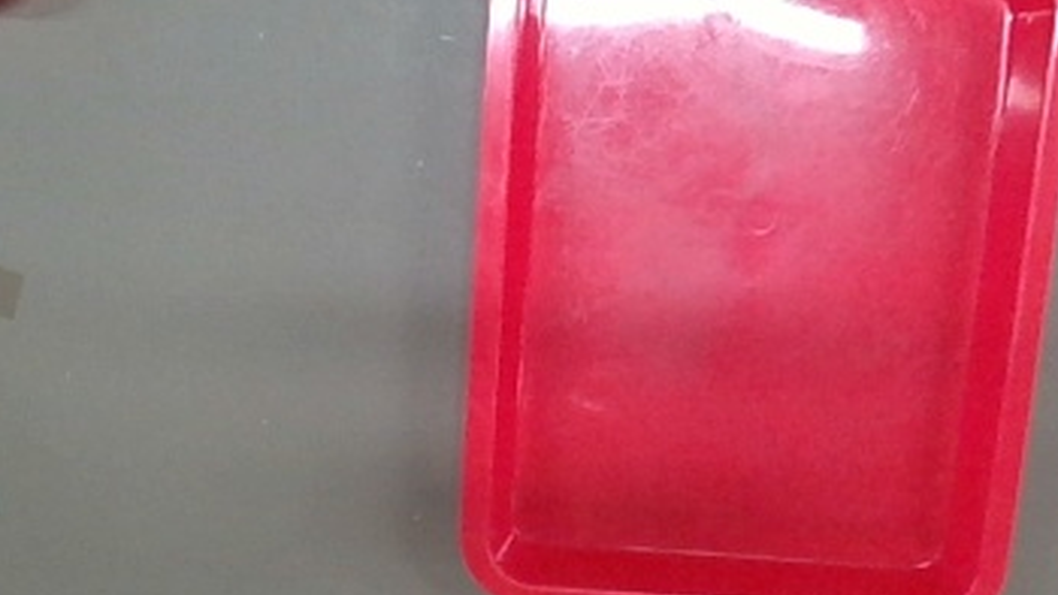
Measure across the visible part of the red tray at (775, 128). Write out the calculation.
Actual size: about 26.2 cm
Opposite edges: (480, 246), (1047, 287)
Size in the image = sqrt((1047 - 480)^2 + (287 - 246)^2) = 568 px
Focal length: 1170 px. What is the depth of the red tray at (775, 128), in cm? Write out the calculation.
Depth = focal length * actual size / size in the image = 1170 * 26.2 / 568 = 54.0 cm
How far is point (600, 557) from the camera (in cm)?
58.4
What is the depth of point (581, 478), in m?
0.584
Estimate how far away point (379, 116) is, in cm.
55.5
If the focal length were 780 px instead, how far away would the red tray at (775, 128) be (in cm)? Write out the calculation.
Depth = focal length * actual size / size in the image = 780 * 26.2 / 568 = 36.0 cm
